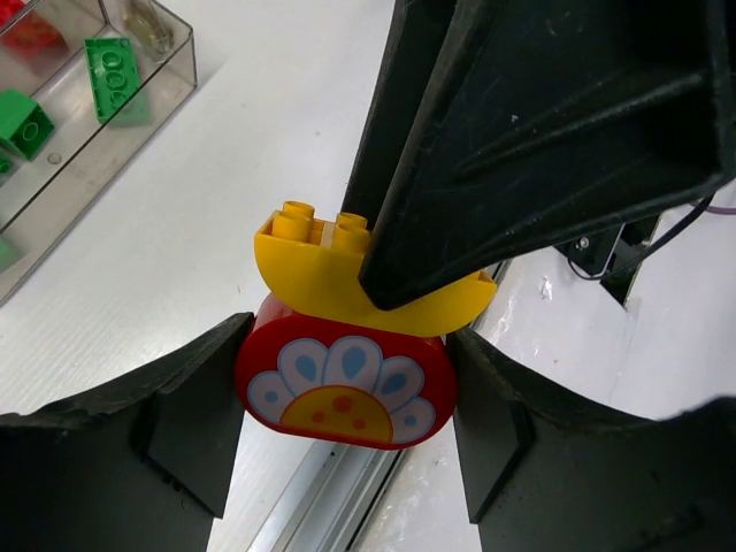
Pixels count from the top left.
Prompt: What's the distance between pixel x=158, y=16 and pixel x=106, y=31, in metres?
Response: About 0.072 m.

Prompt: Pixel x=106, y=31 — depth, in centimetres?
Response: About 33.8 cm.

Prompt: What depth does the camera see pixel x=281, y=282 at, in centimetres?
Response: About 11.5 cm.

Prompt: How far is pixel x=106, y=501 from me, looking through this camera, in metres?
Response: About 0.066 m.

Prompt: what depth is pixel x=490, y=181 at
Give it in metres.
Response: About 0.095 m.

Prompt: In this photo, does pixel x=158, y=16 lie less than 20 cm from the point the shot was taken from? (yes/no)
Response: No.

